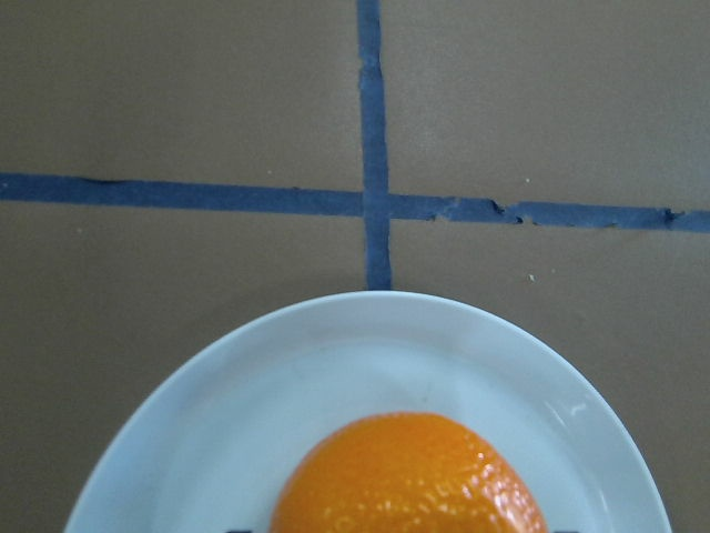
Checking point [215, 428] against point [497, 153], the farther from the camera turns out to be point [497, 153].
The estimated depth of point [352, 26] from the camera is 21.1 cm.
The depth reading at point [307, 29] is 20.4 cm.
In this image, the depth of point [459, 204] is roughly 20.4 cm.
